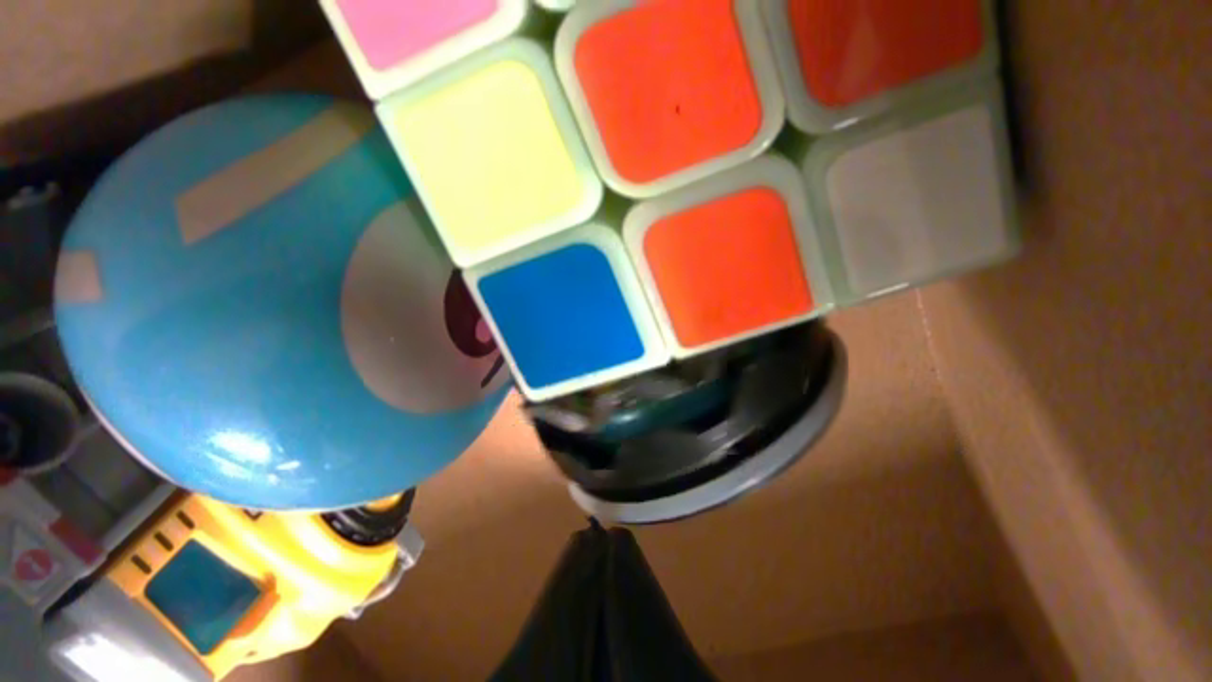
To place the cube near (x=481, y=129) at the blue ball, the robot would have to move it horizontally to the left in the image.
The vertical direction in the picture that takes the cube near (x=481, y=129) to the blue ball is down.
